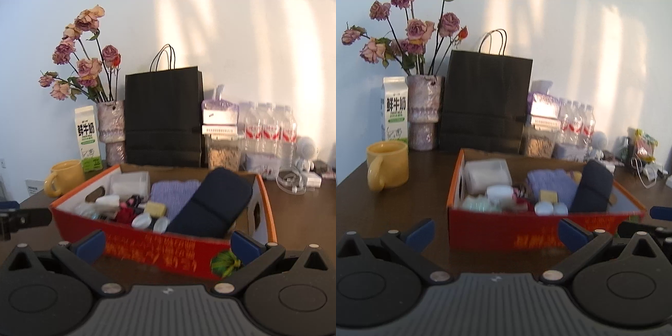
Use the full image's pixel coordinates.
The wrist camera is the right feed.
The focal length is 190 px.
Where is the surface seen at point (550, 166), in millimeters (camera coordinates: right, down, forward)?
(114, -5, 456)

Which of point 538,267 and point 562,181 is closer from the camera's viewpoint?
point 538,267

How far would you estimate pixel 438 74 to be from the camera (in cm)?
58.1

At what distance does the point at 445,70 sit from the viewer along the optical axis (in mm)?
577

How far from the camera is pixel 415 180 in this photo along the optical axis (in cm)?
40.2

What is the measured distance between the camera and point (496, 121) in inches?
22.98

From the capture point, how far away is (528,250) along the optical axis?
0.832 feet

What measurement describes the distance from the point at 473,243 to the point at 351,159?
2.485ft

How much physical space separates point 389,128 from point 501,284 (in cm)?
55.1

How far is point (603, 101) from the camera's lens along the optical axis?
727 mm

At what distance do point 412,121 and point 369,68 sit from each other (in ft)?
1.09

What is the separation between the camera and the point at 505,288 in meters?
0.05

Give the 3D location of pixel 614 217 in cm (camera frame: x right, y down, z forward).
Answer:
(16.7, 7.3, 25.0)

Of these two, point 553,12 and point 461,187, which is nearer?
point 461,187

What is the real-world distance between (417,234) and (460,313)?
72 mm

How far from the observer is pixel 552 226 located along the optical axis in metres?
0.24

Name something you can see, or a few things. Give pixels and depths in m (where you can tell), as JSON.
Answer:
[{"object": "dark blue pouch", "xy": [592, 188], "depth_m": 0.314}, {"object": "black paper bag", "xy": [486, 103], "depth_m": 0.561}, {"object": "purple cloth", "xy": [551, 182], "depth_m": 0.348}, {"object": "milk carton", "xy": [394, 114], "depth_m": 0.468}, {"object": "yellow mug", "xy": [388, 166], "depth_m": 0.331}, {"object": "clear plastic container", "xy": [487, 174]}]
